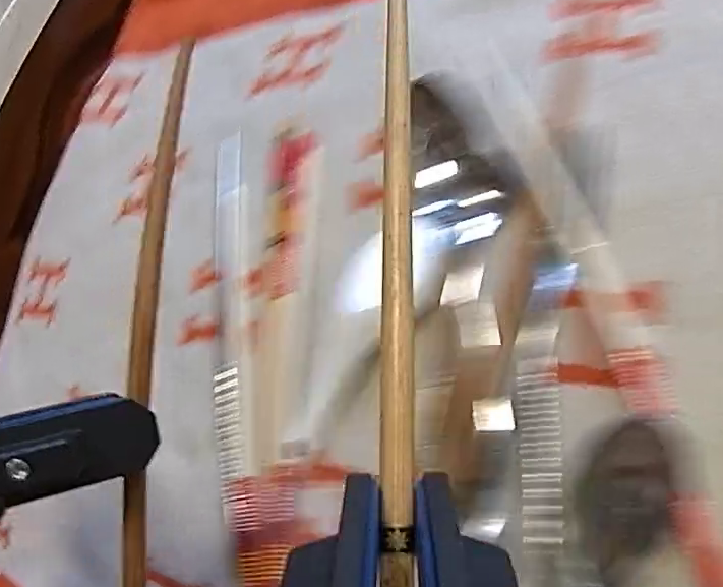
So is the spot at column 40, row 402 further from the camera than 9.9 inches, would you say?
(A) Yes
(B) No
A
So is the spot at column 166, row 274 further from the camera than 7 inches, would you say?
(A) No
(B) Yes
B
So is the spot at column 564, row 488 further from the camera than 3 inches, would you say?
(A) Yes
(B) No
A
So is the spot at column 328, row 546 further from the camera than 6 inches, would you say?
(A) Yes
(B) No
B
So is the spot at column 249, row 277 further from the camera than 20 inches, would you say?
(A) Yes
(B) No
B
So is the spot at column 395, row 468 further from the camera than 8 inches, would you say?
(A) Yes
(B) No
B
